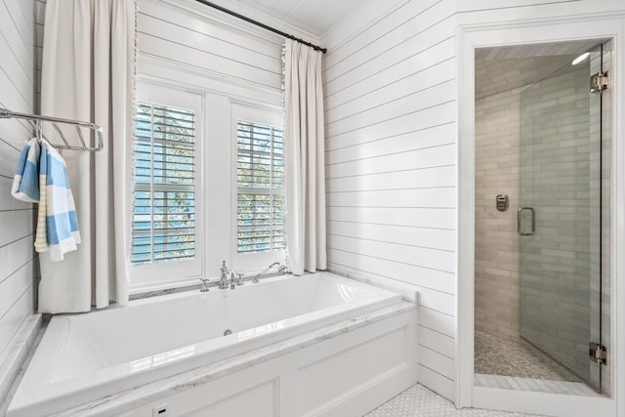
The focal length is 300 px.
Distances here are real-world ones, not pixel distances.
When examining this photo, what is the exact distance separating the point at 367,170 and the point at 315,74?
105 cm

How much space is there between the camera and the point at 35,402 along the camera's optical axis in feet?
2.99

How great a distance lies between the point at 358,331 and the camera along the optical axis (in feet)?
5.45

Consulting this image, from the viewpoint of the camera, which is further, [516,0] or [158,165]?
[158,165]

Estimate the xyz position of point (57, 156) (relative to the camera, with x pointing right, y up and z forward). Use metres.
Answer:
(-1.14, 0.23, 1.32)

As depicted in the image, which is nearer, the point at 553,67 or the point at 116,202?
the point at 116,202

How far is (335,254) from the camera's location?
2717mm

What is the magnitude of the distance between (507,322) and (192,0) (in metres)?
3.56

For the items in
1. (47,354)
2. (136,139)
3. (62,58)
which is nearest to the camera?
(47,354)

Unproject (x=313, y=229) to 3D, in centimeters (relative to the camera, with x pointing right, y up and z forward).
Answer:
(1, -18, 261)

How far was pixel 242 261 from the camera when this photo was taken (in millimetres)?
2455

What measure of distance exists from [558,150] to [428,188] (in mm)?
1024

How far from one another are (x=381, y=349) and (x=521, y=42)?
6.38 ft

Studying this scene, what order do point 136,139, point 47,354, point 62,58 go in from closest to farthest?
point 47,354 → point 62,58 → point 136,139

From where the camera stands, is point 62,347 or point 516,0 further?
point 516,0

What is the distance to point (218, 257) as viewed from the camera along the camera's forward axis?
2.30 metres

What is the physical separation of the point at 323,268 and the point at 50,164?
6.68ft

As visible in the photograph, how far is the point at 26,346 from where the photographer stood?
48.5 inches

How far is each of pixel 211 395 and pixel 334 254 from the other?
67.2 inches

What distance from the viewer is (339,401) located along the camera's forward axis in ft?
5.15

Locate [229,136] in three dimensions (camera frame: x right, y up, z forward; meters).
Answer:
(-0.66, 0.57, 2.36)

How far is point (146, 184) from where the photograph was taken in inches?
80.0

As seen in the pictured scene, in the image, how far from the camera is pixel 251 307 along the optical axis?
2.21 metres
